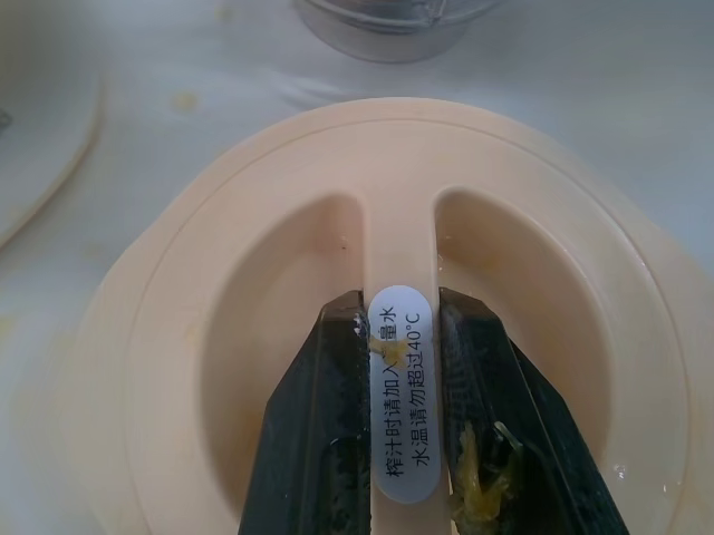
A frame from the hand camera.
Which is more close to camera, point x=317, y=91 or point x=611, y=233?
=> point x=611, y=233
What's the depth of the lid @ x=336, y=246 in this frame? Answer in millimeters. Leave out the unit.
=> 118
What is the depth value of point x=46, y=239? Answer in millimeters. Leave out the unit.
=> 126
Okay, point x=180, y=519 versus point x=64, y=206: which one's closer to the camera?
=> point x=180, y=519
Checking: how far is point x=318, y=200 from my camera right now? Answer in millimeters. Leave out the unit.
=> 110
